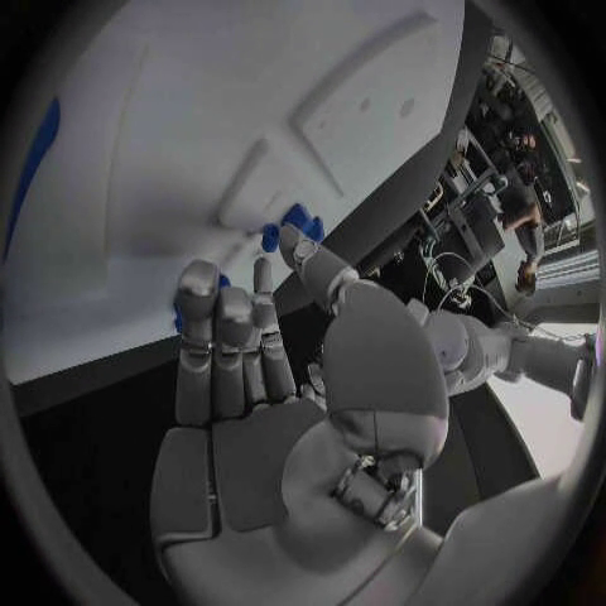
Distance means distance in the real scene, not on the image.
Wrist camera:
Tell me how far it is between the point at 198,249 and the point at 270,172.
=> approximately 72 mm
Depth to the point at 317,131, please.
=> approximately 81 mm
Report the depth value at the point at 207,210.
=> approximately 94 mm
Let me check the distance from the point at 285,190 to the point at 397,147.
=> approximately 128 mm
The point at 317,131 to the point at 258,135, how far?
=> approximately 35 mm
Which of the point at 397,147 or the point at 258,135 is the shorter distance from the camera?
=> the point at 258,135
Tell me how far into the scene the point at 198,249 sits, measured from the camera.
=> approximately 115 mm
